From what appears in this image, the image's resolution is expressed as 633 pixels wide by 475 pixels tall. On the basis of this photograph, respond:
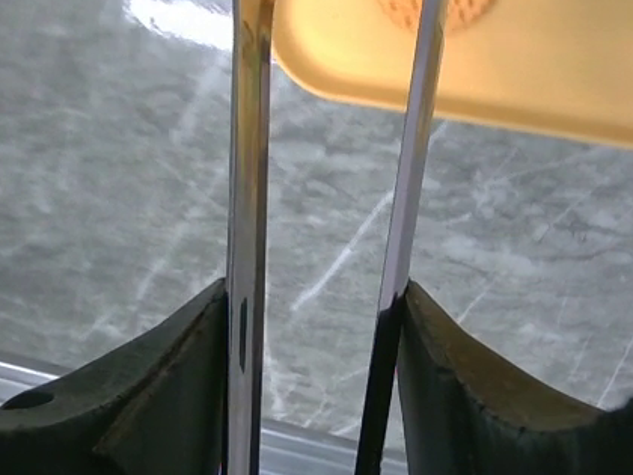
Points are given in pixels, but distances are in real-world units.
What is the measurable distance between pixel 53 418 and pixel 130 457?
0.015m

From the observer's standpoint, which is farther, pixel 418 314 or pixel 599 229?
pixel 599 229

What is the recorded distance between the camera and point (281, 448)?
1.399 ft

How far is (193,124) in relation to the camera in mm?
295

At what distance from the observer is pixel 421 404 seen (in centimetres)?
10.6

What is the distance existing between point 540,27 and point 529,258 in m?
0.119

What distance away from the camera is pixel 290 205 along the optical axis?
1.022 feet

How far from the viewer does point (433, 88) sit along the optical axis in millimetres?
249

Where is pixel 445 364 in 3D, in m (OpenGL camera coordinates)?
(0.020, -0.019, -0.091)

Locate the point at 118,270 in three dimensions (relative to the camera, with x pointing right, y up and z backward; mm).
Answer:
(-119, -20, -360)

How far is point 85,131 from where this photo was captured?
30.9 cm

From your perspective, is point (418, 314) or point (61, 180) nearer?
point (418, 314)

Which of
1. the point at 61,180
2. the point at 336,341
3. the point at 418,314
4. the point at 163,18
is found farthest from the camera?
the point at 336,341

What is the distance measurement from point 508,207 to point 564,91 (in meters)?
0.063

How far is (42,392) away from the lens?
8.2 centimetres

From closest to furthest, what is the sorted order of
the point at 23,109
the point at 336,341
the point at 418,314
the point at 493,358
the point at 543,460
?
the point at 543,460 → the point at 493,358 → the point at 418,314 → the point at 23,109 → the point at 336,341

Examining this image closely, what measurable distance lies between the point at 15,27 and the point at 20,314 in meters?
0.197

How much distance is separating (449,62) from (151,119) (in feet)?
0.487

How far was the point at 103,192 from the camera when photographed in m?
0.329

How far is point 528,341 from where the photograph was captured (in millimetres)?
333

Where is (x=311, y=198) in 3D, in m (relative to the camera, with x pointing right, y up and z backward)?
(-0.003, 0.020, -0.306)

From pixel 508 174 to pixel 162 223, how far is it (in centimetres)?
18.7

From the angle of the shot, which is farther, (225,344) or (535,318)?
(535,318)
